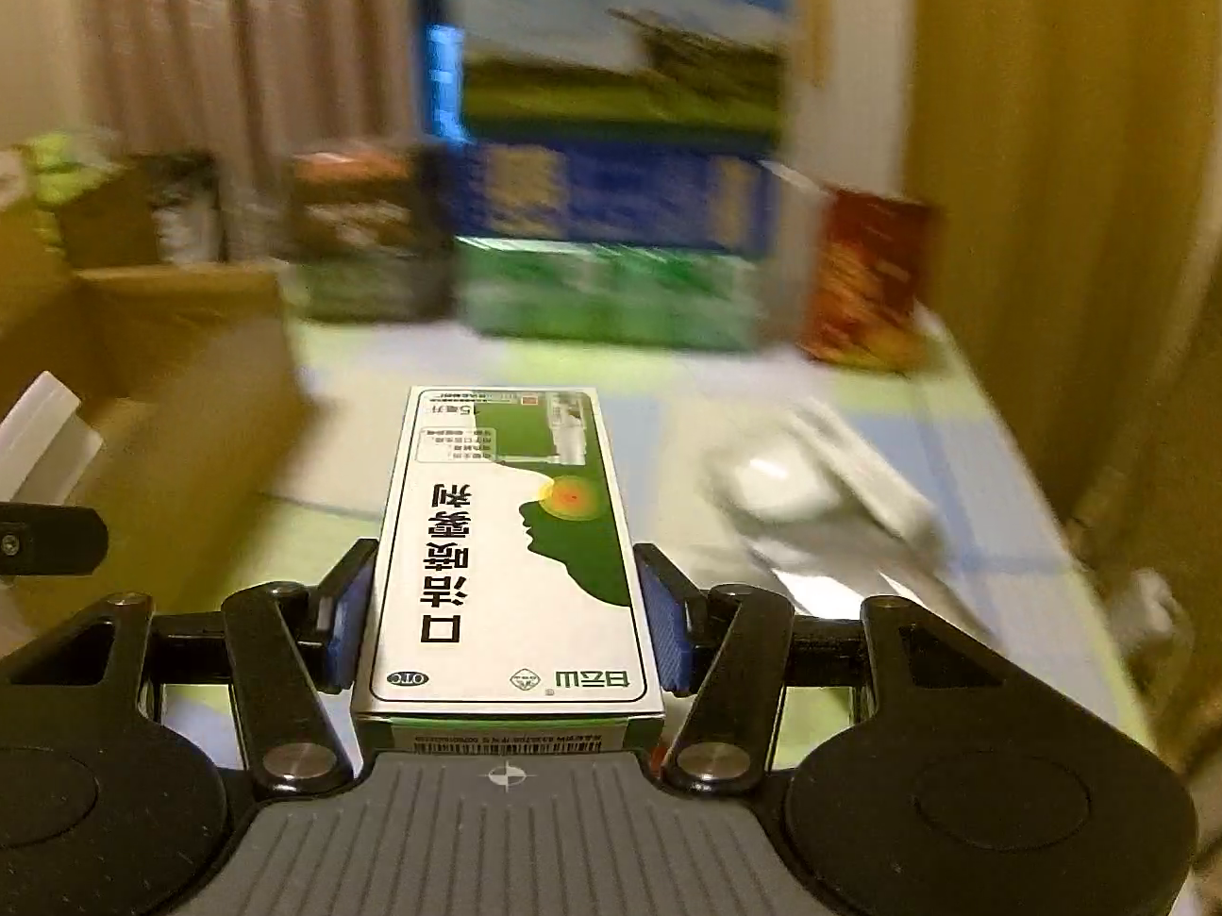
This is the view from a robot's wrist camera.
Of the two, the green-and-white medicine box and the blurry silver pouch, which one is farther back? blurry silver pouch
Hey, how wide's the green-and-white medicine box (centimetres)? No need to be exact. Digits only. 5
